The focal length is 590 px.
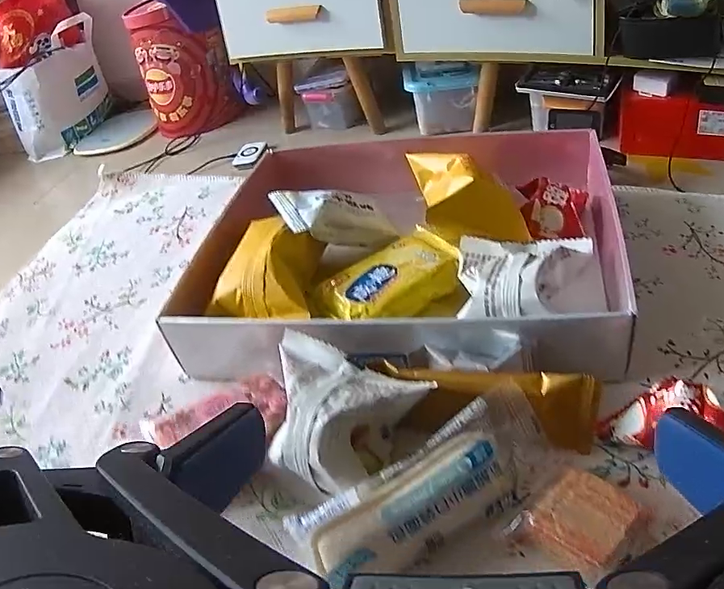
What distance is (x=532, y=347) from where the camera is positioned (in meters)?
0.270

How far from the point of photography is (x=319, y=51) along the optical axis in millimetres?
1129

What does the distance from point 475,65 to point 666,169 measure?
42.8 cm

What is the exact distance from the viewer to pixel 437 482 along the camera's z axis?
0.738ft

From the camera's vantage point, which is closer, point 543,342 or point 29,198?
point 543,342

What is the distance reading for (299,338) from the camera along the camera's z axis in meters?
0.283

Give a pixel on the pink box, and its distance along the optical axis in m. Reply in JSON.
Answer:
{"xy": [400, 343], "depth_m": 0.284}

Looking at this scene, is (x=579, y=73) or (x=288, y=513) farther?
(x=579, y=73)

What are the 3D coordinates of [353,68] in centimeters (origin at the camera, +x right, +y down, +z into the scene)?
(-2.7, -45.8, 116.8)

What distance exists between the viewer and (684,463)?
10.2cm

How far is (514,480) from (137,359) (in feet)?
0.821

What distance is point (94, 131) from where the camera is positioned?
5.330ft

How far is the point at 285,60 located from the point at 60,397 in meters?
0.987

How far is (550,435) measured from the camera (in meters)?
0.254

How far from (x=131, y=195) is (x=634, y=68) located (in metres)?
0.903

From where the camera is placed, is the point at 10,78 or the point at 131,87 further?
the point at 131,87

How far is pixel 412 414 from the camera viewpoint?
0.262 meters

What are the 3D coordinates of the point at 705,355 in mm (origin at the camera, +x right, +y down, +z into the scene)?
(181, 34, 281)
